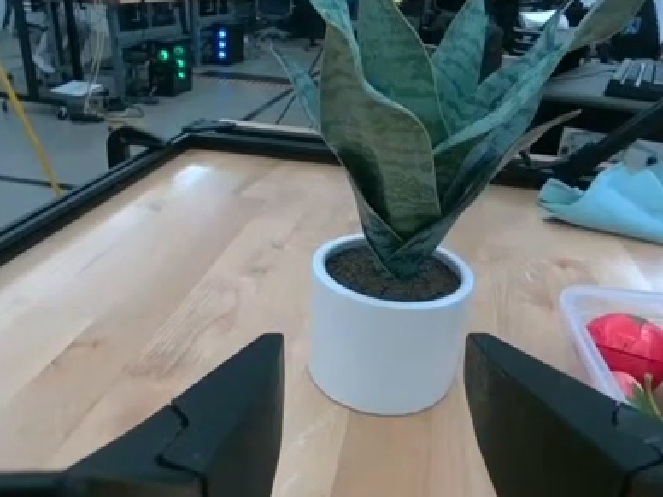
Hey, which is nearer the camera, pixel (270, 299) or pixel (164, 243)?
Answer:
pixel (270, 299)
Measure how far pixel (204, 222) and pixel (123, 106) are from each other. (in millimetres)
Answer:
3521
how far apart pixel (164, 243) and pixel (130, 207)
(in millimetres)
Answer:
97
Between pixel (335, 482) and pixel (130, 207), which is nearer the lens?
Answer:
pixel (335, 482)
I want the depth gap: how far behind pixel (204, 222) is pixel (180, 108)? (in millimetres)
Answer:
3141
